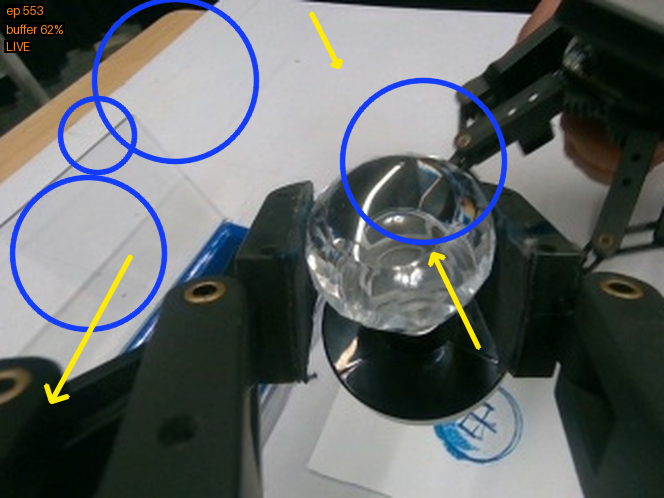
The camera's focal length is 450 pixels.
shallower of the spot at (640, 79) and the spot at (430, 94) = The spot at (640, 79)
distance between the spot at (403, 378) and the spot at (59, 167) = 39.4 centimetres
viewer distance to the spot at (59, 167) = 39.6 centimetres
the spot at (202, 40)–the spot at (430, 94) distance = 27.6 centimetres
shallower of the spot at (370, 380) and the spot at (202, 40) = The spot at (370, 380)
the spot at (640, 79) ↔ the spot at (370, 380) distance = 15.4 centimetres
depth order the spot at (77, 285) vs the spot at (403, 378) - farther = The spot at (77, 285)
